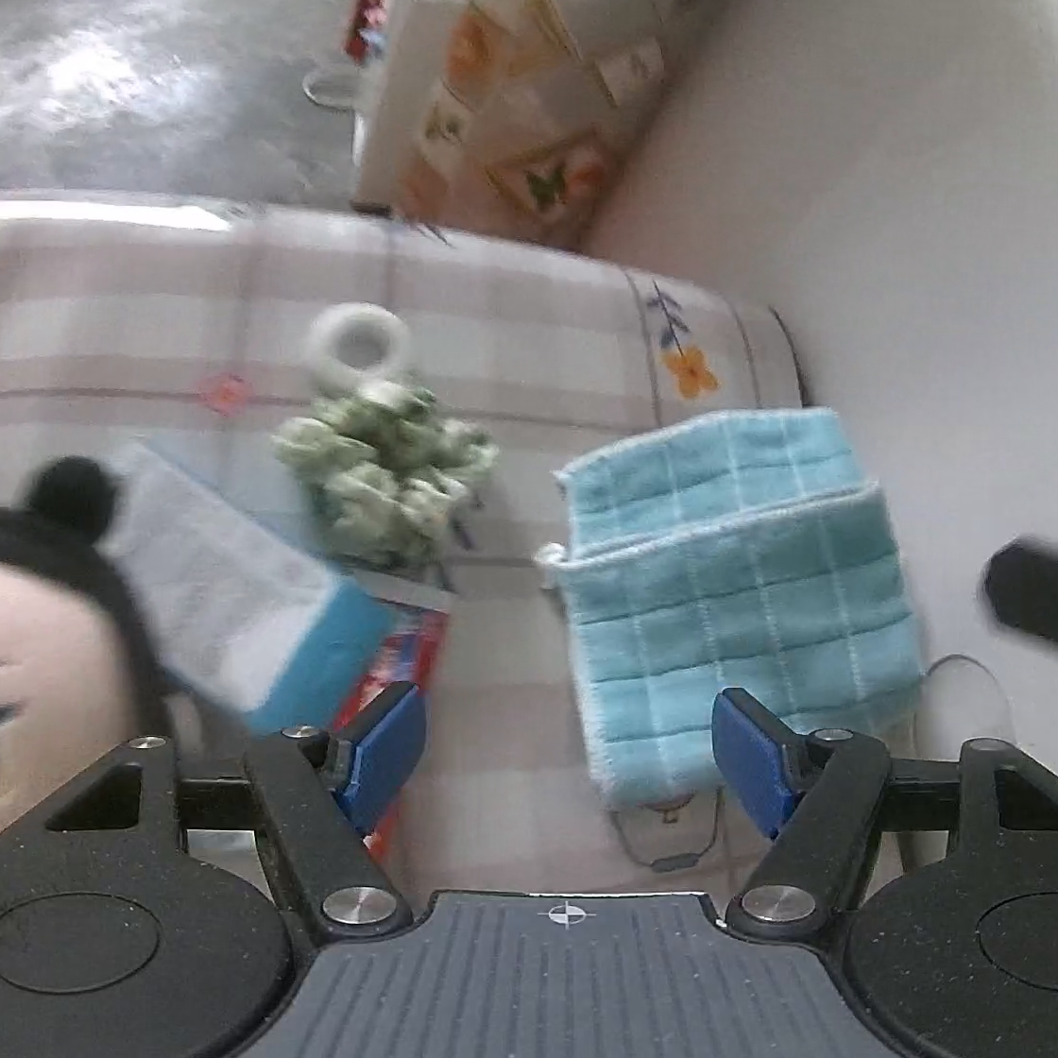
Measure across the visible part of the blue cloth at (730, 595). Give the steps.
Actual size: about 13.9 cm
Opposite edges: (570, 636), (898, 554)
Apparent size = sqrt((898 - 570)^2 + (636 - 554)^2) = 338 px
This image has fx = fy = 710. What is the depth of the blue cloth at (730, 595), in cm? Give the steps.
Depth = focal length * actual size / apparent size = 710 * 13.9 / 338 = 29.2 cm
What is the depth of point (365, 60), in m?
1.003
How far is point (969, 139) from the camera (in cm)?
29.7
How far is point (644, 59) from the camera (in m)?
0.478
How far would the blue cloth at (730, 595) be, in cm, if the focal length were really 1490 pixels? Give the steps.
Depth = focal length * actual size / apparent size = 1490 * 13.9 / 338 = 61.3 cm
